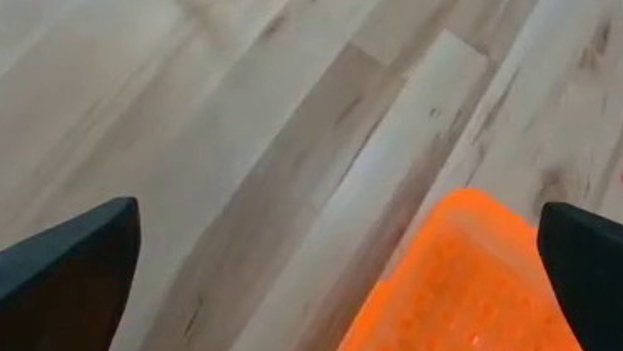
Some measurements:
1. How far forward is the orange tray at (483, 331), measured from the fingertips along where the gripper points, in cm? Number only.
13.4
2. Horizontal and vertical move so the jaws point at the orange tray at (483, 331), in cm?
8.4 to the right / 13.8 down
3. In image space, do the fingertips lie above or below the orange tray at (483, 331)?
above
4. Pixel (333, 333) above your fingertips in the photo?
no
